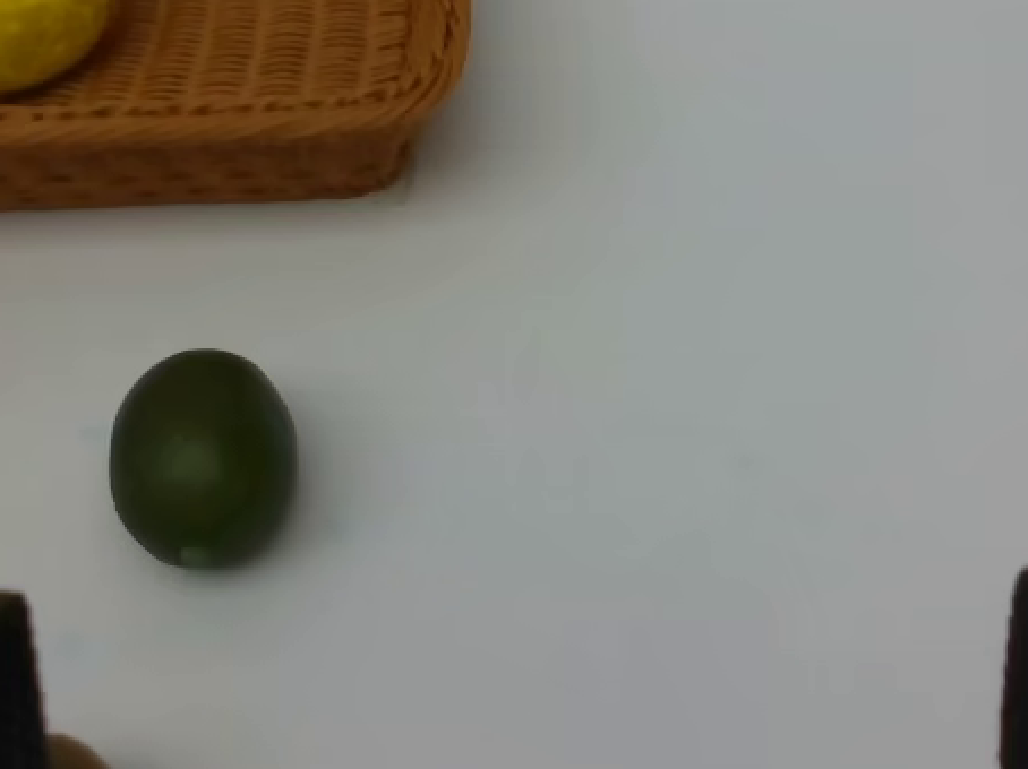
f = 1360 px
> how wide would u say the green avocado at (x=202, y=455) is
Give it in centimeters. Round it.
6 cm.
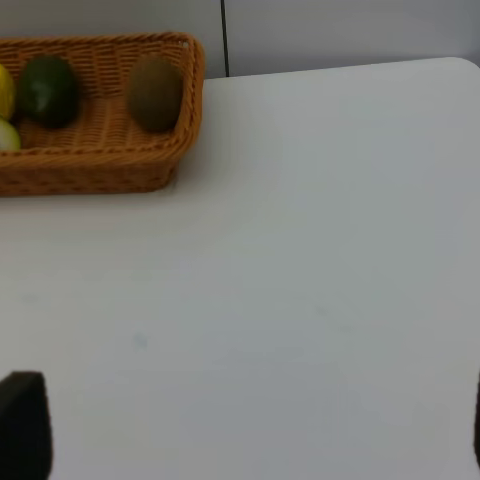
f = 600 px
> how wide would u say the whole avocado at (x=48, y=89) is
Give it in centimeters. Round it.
6 cm.
